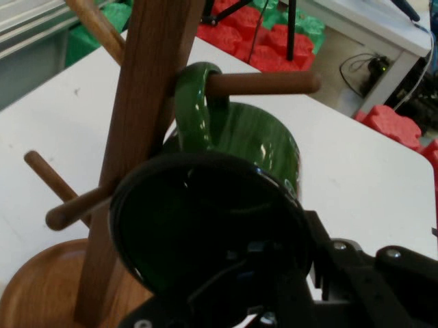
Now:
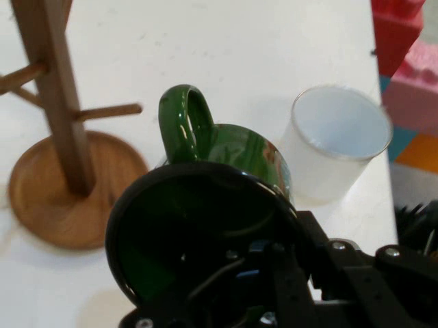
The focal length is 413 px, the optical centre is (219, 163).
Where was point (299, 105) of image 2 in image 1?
hidden
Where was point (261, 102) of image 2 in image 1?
hidden
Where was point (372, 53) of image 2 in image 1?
[433, 236]
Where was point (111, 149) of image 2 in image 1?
hidden
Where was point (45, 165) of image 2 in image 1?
[58, 274]
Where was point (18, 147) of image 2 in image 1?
[34, 240]
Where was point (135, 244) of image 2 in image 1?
moved
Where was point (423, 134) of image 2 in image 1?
out of view
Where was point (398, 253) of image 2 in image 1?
on the gripper
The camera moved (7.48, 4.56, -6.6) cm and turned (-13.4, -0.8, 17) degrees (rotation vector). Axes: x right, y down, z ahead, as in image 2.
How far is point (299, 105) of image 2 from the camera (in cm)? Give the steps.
Match in image 1: hidden, so can't triangulate
Estimated depth: about 45.2 cm
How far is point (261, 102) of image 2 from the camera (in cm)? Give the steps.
Match in image 1: hidden, so can't triangulate
Estimated depth: about 58.0 cm
